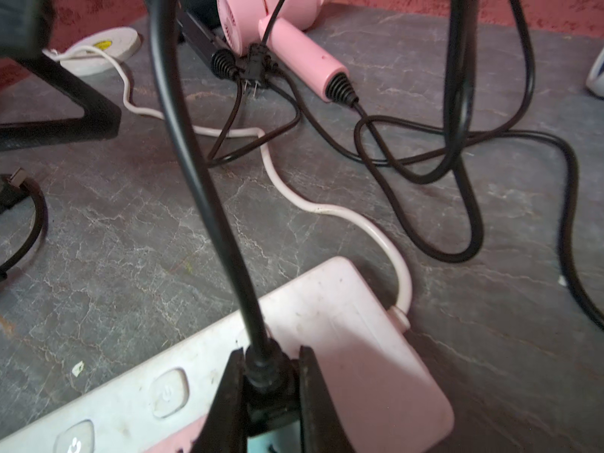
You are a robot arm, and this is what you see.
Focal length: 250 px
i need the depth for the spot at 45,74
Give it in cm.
10.2 centimeters.
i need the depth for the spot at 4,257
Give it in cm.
18.3 centimeters.
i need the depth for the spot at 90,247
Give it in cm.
18.4 centimeters.
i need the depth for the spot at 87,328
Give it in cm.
15.2 centimeters.
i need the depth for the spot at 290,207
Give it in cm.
19.4 centimeters.
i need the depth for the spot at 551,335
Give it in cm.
14.4 centimeters.
